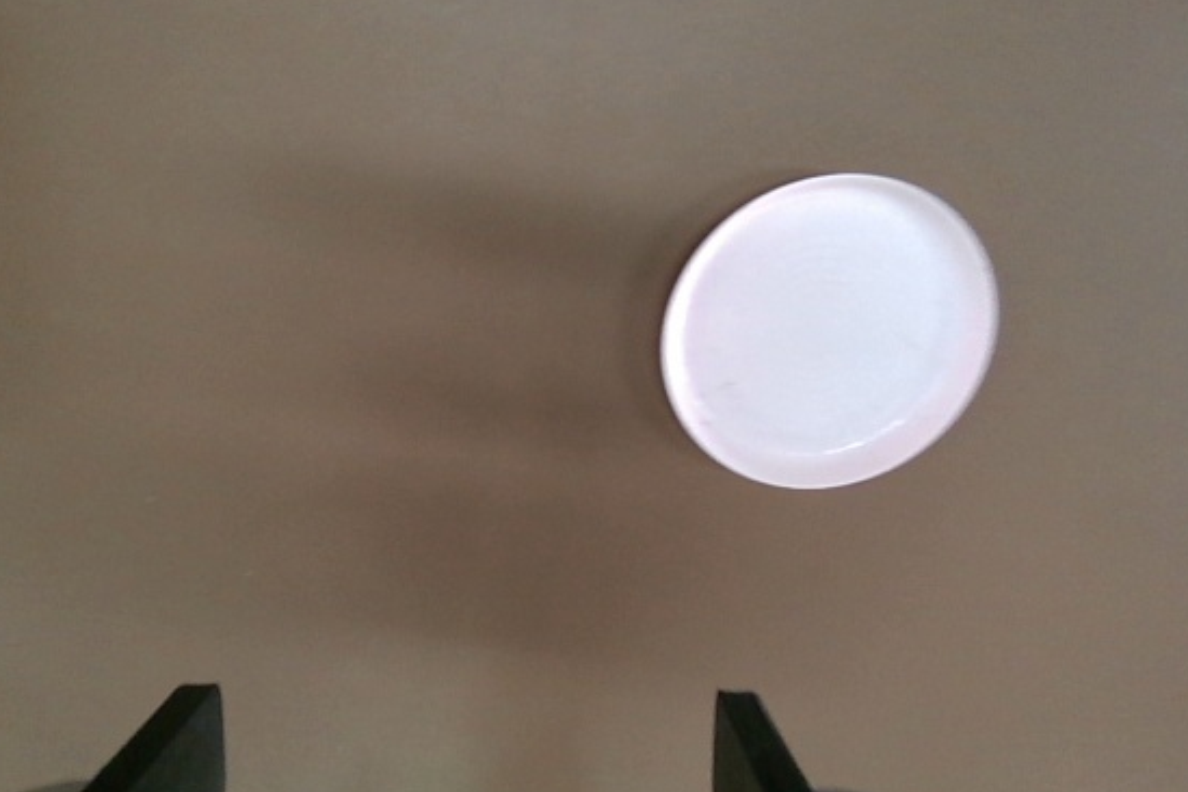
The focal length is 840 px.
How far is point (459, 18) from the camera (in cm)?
42.9
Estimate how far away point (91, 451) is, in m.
0.52
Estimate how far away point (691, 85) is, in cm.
44.0
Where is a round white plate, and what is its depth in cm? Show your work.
Pixel: (832, 317)
Opposite edges: (674, 408), (984, 253)
Span in the image = √((984 - 674)² + (408 - 253)²) = 347 px
Real span ≈ 18.7 cm
Depth = focal length · real span / span in the image = 840 · 18.7 / 347 = 45.3 cm
